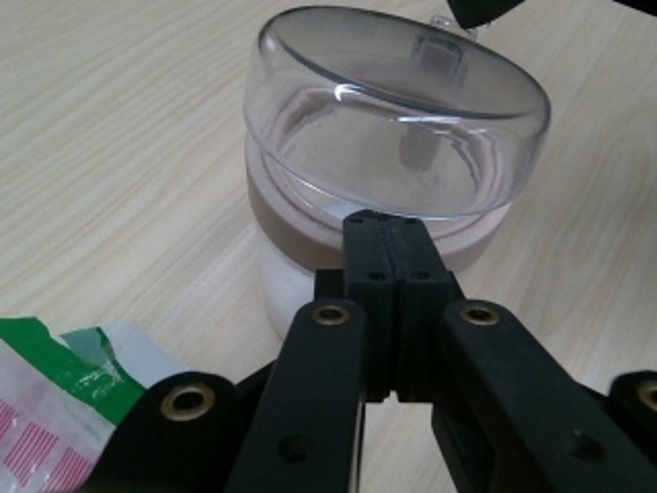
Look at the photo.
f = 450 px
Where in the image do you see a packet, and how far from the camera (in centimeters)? column 7, row 409, 12.4cm
